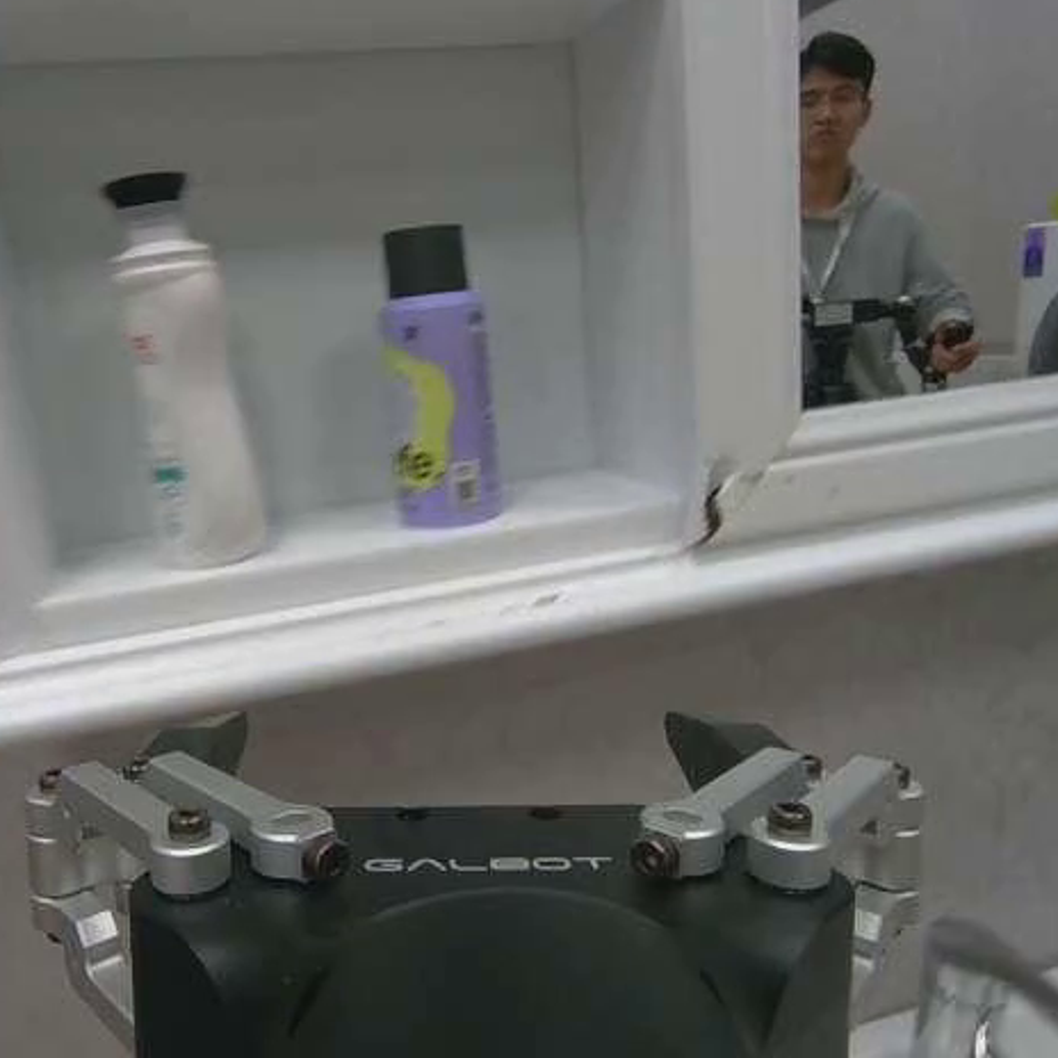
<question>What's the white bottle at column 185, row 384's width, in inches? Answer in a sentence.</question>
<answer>From the image, the width of the white bottle at column 185, row 384 is estimated at 1.4 inches.</answer>
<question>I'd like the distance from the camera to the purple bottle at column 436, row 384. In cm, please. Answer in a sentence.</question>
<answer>Measured from the camera, the purple bottle at column 436, row 384 is 38.3 centimetres away.</answer>
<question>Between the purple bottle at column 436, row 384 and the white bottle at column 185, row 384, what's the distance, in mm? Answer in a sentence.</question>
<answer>The 3D distance between the purple bottle at column 436, row 384 and the white bottle at column 185, row 384 comes to 103 millimetres.</answer>
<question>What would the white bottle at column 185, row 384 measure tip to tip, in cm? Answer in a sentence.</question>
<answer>The estimated length of the white bottle at column 185, row 384 is 15.6 centimetres.</answer>
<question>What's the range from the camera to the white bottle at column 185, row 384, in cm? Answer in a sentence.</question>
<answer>Measured from the camera, the white bottle at column 185, row 384 is 35.8 centimetres away.</answer>
